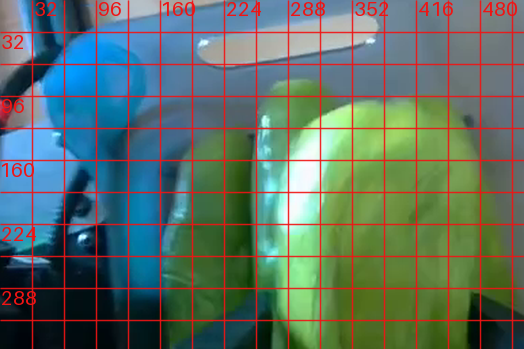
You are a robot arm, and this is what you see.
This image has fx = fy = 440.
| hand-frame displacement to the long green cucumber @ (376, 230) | 0 mm to the right, 26 mm up, 13 mm back |
